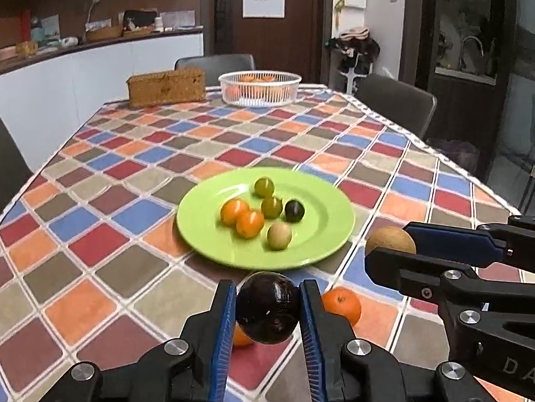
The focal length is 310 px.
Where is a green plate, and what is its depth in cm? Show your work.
Position in the image: (328, 222)
Opposite edges: (176, 217), (354, 220)
Apparent size = √((354 - 176)² + (220 - 217)²) = 178 px
Actual size ≈ 21.1 cm
Distance = focal length · actual size / apparent size = 310 · 21.1 / 178 = 36.7 cm
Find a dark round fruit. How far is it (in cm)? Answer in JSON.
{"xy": [269, 300], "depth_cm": 11.0}
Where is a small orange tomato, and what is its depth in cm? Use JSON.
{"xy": [232, 208], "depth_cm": 36.5}
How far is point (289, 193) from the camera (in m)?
0.442
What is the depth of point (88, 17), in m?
1.612
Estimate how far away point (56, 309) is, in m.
0.255
